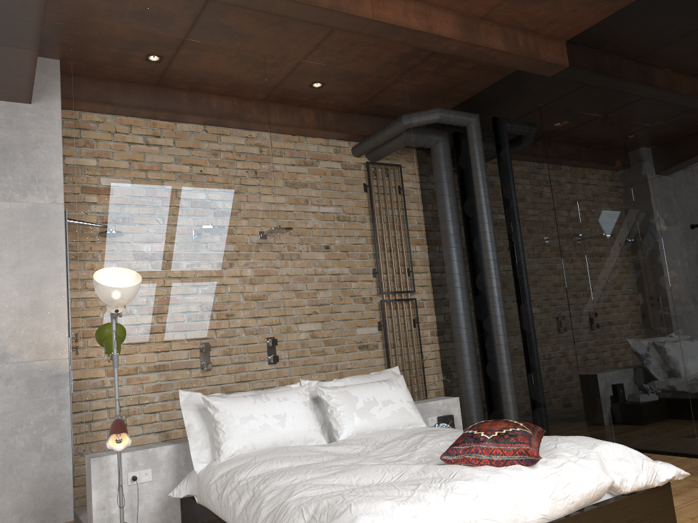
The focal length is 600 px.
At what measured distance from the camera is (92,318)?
3.83m

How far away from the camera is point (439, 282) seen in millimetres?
6552

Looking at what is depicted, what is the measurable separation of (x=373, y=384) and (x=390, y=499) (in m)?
1.94

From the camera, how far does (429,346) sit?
517cm

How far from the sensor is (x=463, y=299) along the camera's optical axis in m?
5.95

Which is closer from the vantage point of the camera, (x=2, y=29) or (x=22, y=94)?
(x=2, y=29)

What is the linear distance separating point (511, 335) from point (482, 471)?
3232mm

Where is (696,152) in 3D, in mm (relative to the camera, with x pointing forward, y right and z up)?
(4199, 2412, 760)

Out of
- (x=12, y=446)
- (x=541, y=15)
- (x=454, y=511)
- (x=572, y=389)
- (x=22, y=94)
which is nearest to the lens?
(x=454, y=511)

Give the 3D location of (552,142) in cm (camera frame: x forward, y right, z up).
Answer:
(525, 177, 103)

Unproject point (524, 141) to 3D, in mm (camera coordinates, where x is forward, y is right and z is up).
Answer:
(5516, 1602, 1098)

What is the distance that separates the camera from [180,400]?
3.80 m

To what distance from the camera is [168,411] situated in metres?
3.97

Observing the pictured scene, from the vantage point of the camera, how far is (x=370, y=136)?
523 cm

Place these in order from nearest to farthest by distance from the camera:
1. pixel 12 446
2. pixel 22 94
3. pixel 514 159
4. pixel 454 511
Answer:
pixel 454 511 < pixel 12 446 < pixel 22 94 < pixel 514 159

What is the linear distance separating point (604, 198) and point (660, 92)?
873 mm

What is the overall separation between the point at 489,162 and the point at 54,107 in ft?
12.6

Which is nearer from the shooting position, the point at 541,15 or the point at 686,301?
the point at 686,301

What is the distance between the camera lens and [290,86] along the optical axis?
4.89 metres

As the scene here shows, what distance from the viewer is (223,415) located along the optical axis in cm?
360

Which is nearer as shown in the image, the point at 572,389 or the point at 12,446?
the point at 12,446

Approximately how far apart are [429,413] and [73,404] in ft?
9.04

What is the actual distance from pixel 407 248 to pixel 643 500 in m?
2.86
